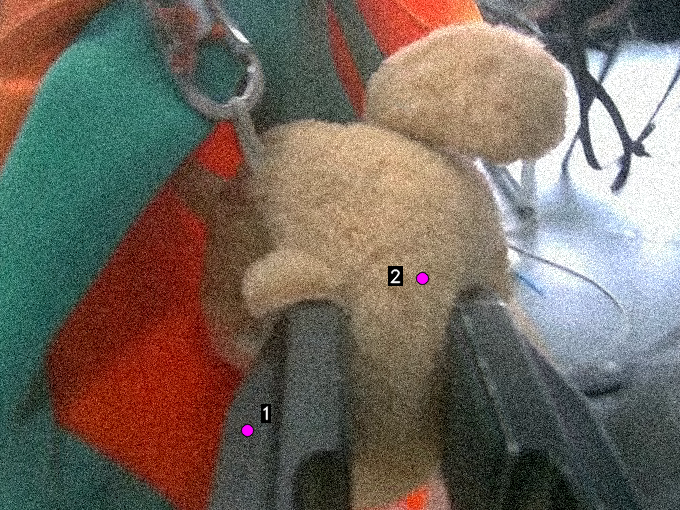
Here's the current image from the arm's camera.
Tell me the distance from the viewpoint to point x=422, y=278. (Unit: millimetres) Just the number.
79

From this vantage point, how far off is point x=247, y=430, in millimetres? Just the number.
65

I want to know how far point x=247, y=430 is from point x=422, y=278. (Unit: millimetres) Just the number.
32

